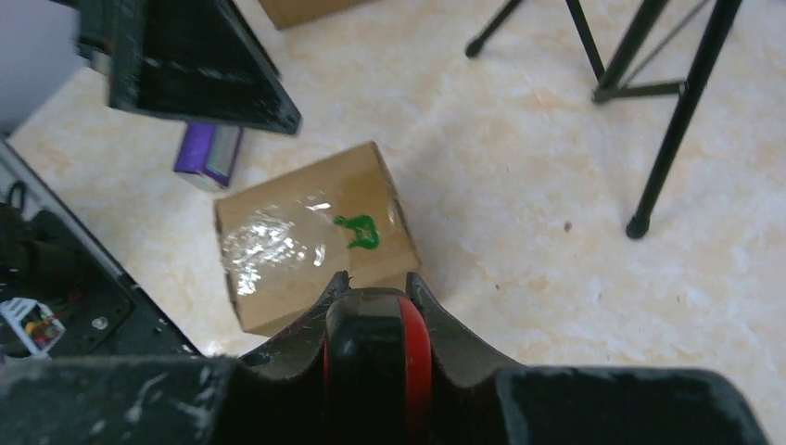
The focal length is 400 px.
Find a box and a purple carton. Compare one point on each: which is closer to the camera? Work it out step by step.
Box: pixel (312, 224), depth ≈ 25.4 cm
Purple carton: pixel (211, 141), depth ≈ 44.7 cm
Comparison: 25.4 < 44.7
Closer to the camera: box
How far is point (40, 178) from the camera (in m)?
0.535
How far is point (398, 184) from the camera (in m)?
0.450
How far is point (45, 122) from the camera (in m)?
0.555
